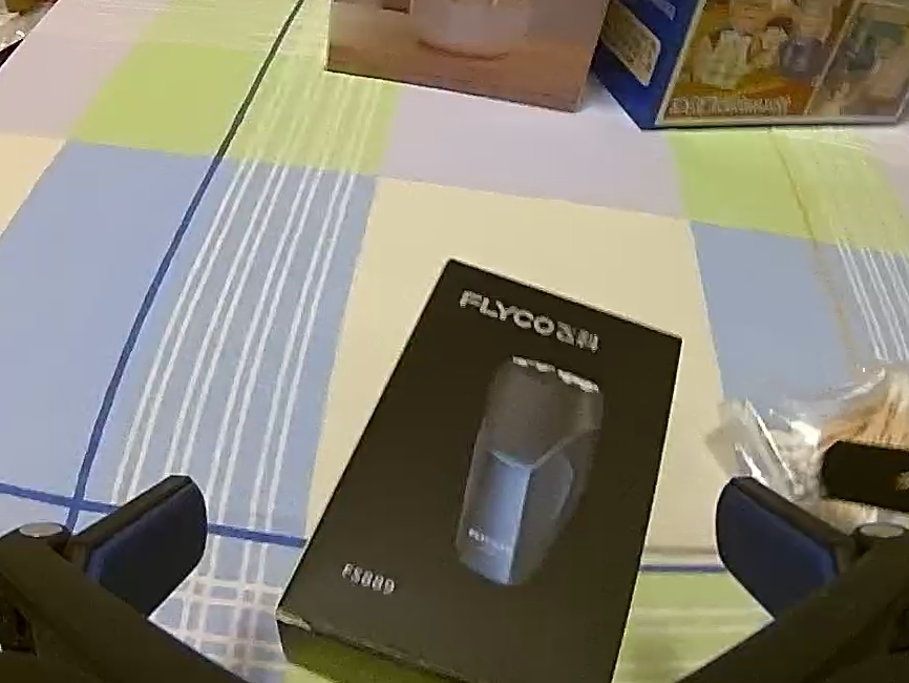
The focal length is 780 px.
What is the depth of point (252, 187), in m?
0.321
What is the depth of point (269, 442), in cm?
24.1
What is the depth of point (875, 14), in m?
0.390
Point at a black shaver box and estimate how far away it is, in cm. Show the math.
Location: (474, 550)
Edges: (351, 456), (641, 551)
Span in pixels = √((641 − 351)² + (551 − 456)²) = 305 px
Actual span ≈ 7.8 cm
Distance from the camera = focal length × actual span ÷ span in pixels = 780 × 7.8 ÷ 305 = 19.9 cm
